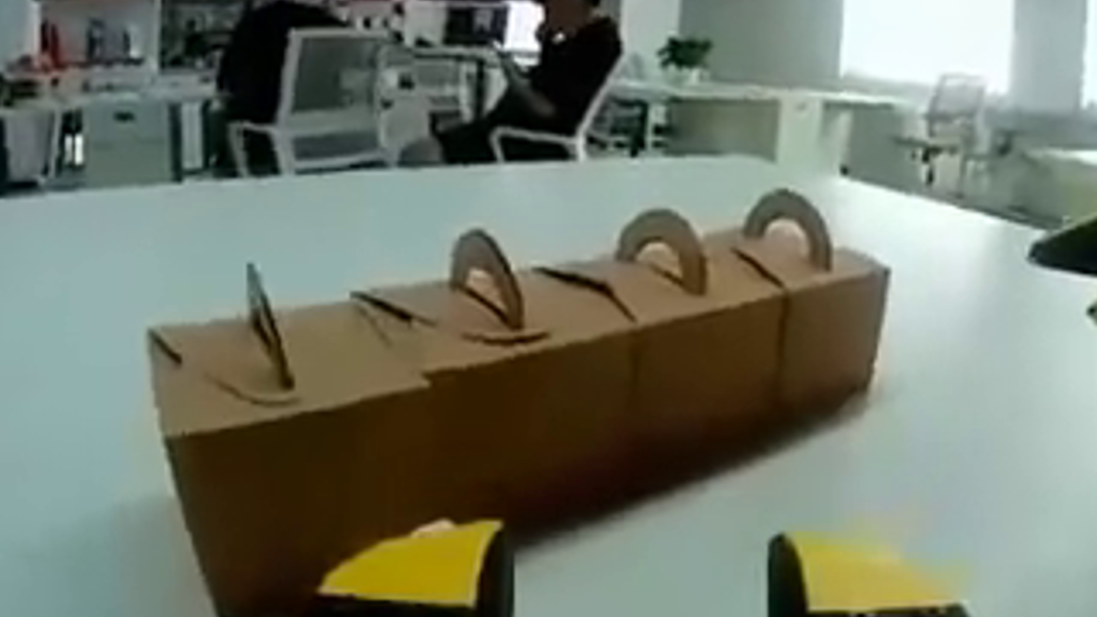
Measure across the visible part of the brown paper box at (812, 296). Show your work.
Actual size ≈ 13.4 cm
Endpoints: (768, 193), (853, 392)
Apparent size = √((853 − 768)² + (392 − 193)²) = 216 px
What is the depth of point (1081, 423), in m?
0.377
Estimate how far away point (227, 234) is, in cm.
68.5
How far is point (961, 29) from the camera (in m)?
4.392
